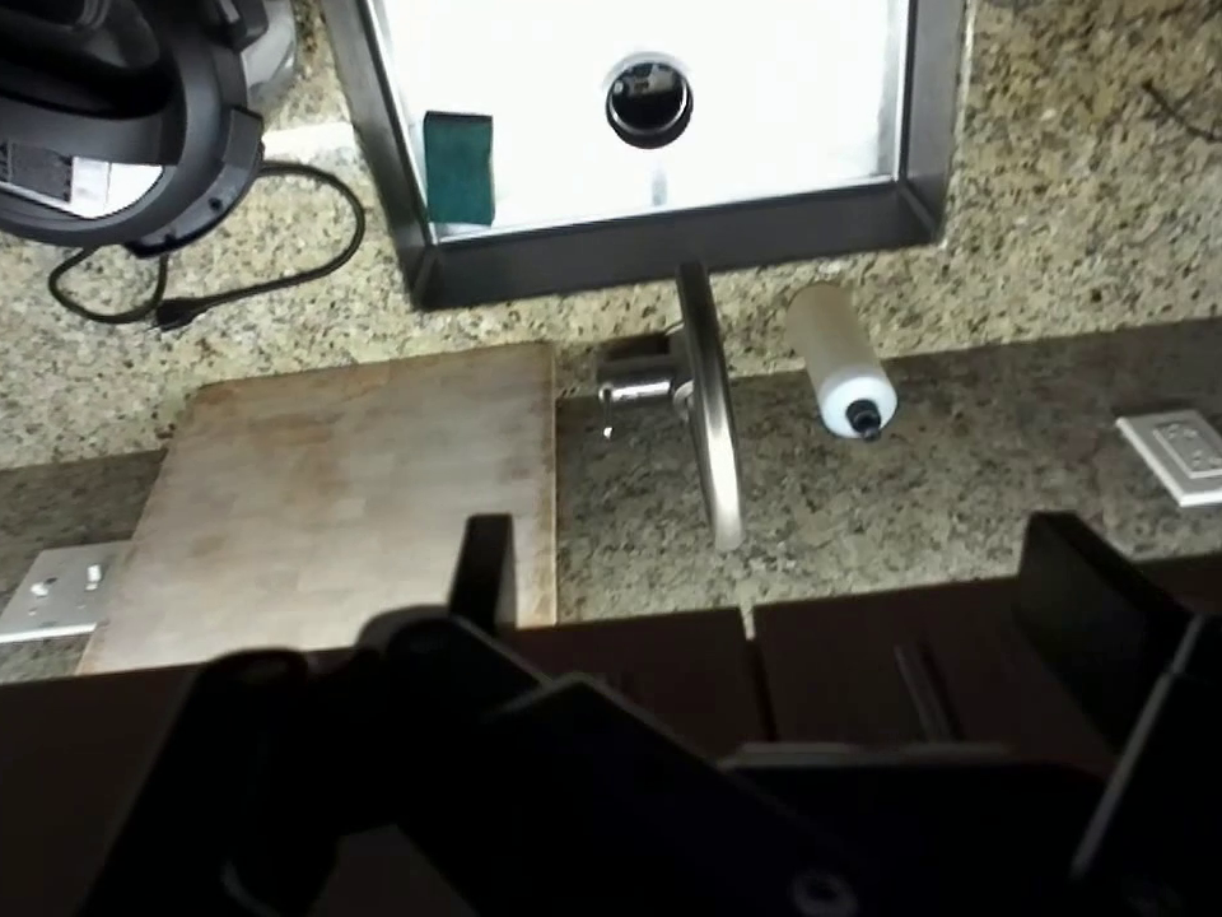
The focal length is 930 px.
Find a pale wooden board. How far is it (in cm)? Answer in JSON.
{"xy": [330, 473], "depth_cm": 85.8}
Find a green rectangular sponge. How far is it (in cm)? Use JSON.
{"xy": [460, 195], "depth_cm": 100.5}
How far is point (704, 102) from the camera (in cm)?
97.0
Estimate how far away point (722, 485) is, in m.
0.62
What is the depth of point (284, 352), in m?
0.96
